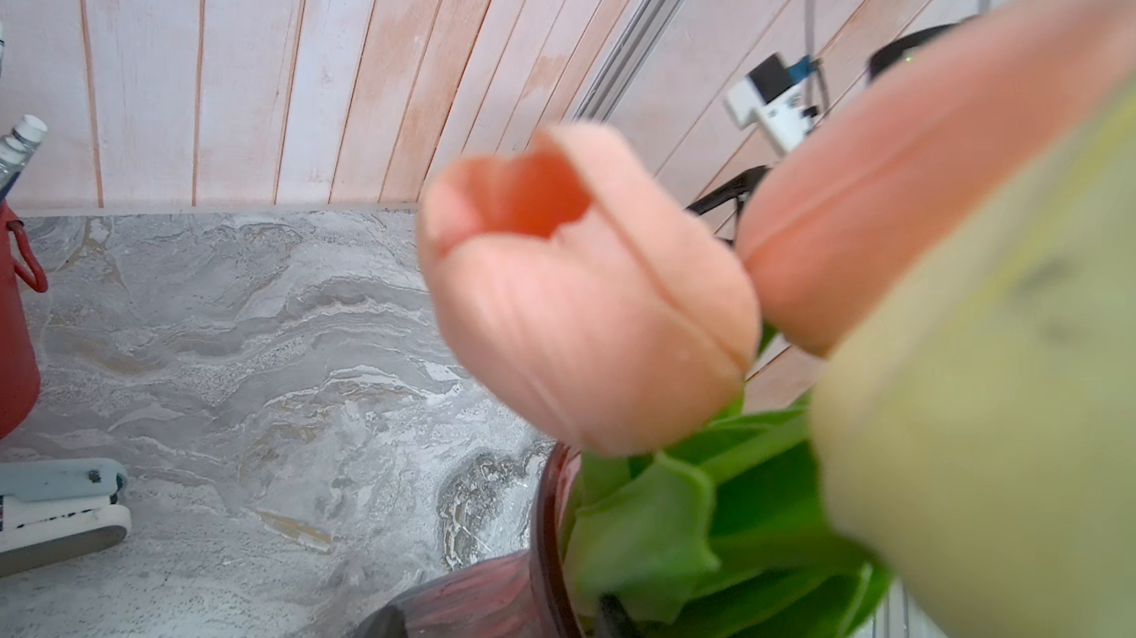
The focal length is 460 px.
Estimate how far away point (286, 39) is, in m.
0.37
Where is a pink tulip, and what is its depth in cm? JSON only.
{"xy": [915, 153], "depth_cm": 4.9}
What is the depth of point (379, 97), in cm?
46.2
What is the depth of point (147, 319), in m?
0.32
